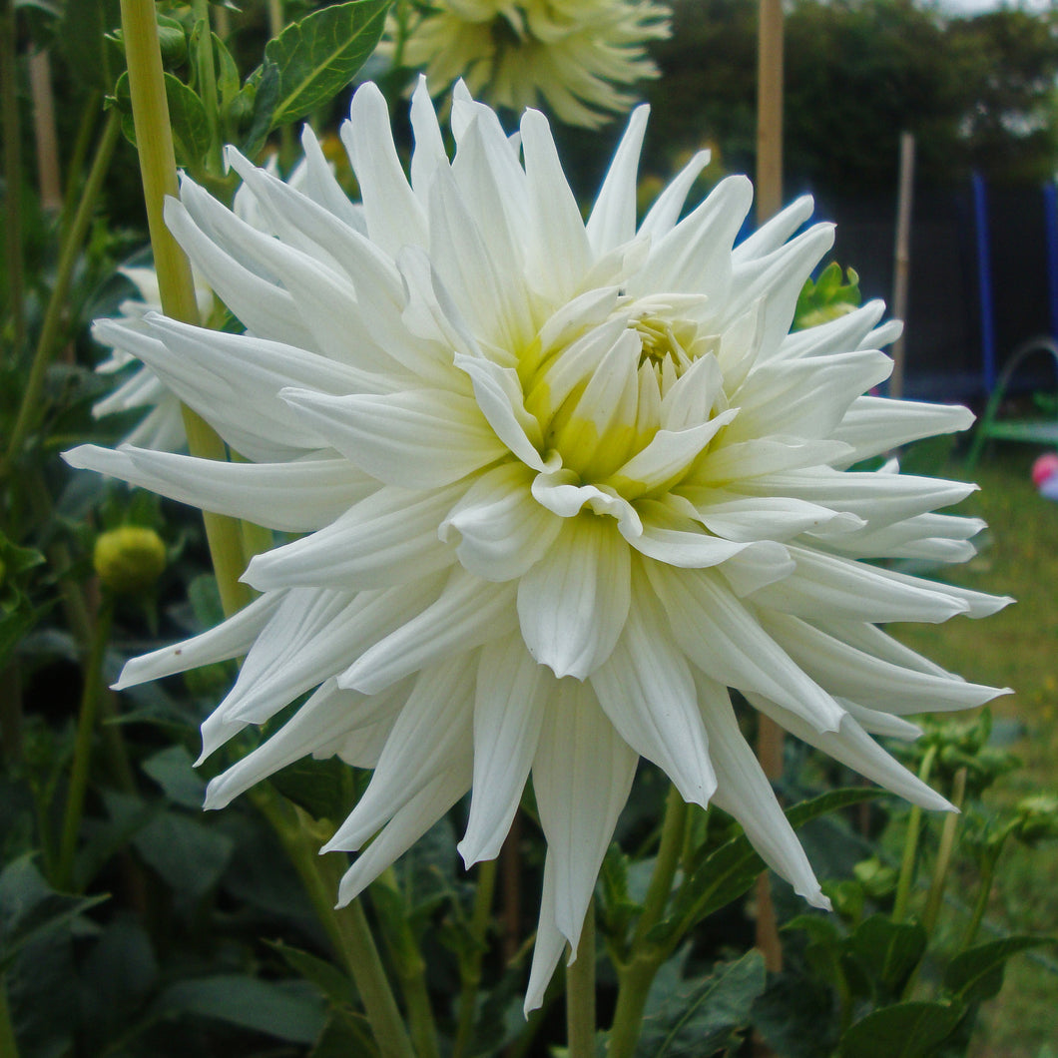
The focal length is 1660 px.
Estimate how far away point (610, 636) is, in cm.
33.0
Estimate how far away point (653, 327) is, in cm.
36.5
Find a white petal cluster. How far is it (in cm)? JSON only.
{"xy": [544, 497], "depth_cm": 33.3}
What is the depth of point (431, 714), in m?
0.333
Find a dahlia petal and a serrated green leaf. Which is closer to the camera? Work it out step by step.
Dahlia petal: pixel (239, 485), depth ≈ 32.8 cm
Serrated green leaf: pixel (743, 865), depth ≈ 39.1 cm
Depths: 32.8 < 39.1
Closer: dahlia petal
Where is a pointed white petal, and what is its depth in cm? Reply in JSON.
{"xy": [579, 795], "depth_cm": 33.8}
